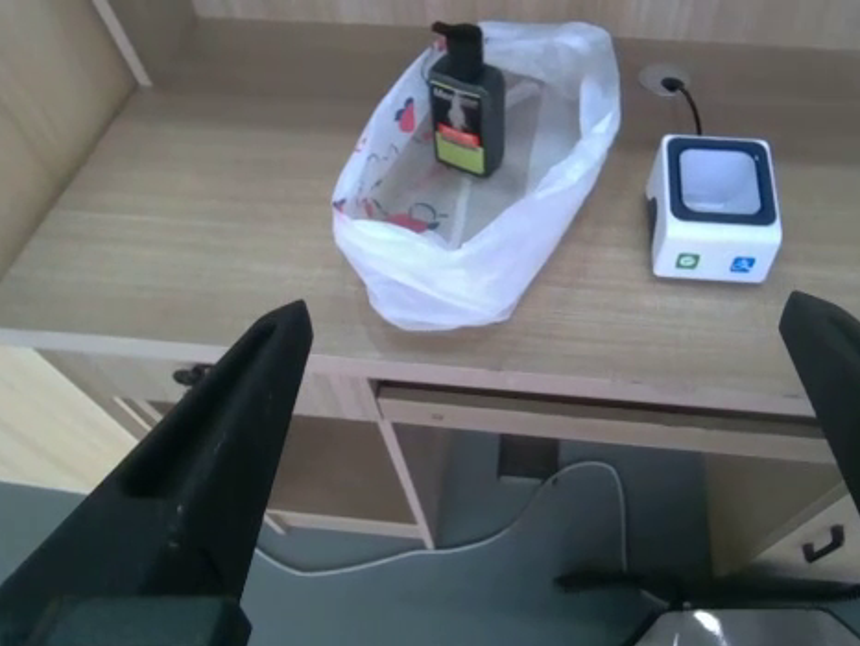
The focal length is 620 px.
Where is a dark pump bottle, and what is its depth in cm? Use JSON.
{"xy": [469, 93], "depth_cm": 52.7}
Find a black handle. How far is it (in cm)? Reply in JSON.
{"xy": [812, 554], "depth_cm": 82.2}
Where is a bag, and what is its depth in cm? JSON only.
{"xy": [443, 213], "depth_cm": 57.5}
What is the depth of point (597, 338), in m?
0.500
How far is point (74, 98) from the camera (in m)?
0.617
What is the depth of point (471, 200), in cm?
58.4
